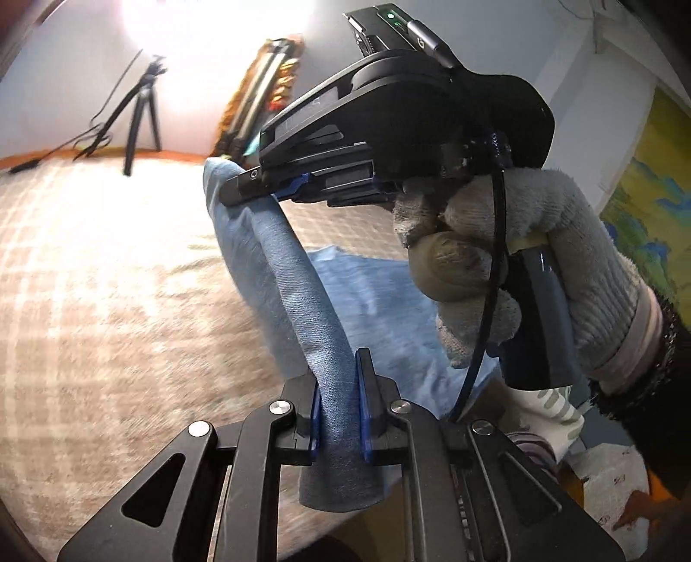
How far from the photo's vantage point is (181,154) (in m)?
0.42

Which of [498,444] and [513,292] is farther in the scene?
[513,292]

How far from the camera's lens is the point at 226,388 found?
18.5 centimetres

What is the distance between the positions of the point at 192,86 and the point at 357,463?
563 millimetres

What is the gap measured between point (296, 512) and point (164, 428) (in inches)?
4.19

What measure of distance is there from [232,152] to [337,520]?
0.58 meters

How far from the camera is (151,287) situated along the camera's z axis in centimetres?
21.0

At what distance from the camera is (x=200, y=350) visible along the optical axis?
19.6 cm

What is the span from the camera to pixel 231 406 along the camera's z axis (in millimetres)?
175

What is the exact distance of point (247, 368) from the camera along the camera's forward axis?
0.21 meters

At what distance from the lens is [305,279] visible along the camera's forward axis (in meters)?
0.12

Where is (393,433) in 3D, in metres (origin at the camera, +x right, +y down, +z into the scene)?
(0.016, 0.045, 0.075)

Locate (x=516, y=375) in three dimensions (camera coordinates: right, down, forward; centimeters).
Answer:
(7.4, 3.7, 9.3)

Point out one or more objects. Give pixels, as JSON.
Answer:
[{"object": "pants", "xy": [276, 263]}, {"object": "checked bed cover", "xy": [87, 281]}, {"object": "patterned cloth", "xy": [605, 483]}]

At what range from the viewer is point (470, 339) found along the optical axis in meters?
0.10

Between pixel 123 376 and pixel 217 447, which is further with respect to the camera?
pixel 123 376

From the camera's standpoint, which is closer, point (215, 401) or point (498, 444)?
point (498, 444)

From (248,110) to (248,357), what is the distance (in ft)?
1.52
